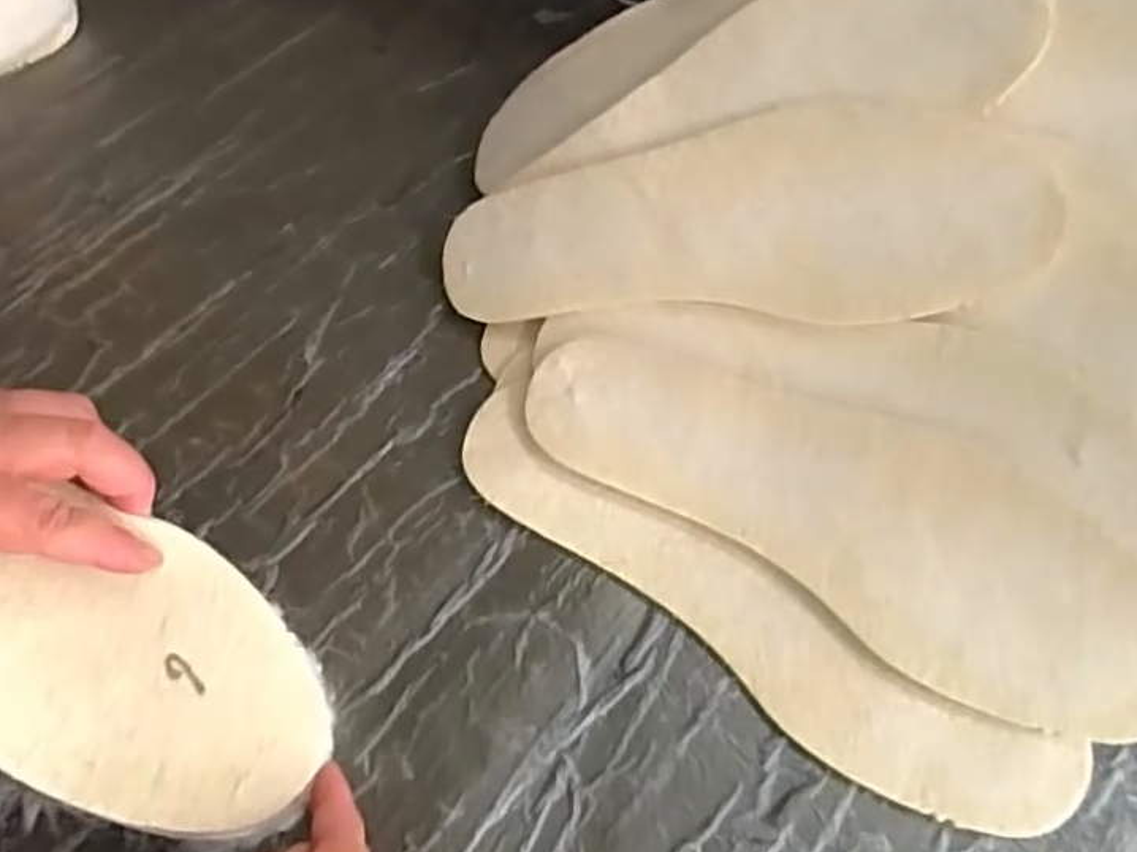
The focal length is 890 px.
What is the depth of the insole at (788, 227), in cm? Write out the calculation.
Edge pixels: (458, 215), (1063, 211)
Actual span ≈ 27.6 cm
Apparent span = √((1063 − 458)² + (215 − 211)²) = 605 px
Depth = focal length × actual span / apparent span = 890 × 27.6 / 605 = 40.6 cm
